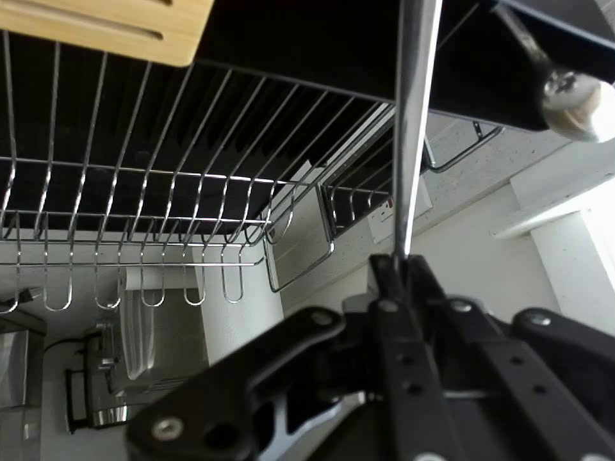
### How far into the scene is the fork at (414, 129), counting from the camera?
14.2 cm from the camera.

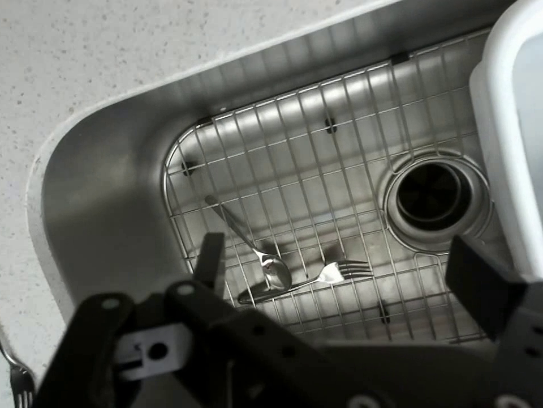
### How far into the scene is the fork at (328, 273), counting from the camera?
55.4 cm from the camera.

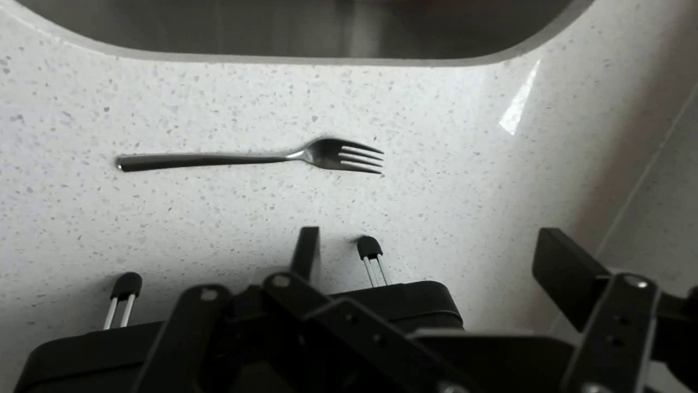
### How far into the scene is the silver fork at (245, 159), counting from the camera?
27.4 cm from the camera.

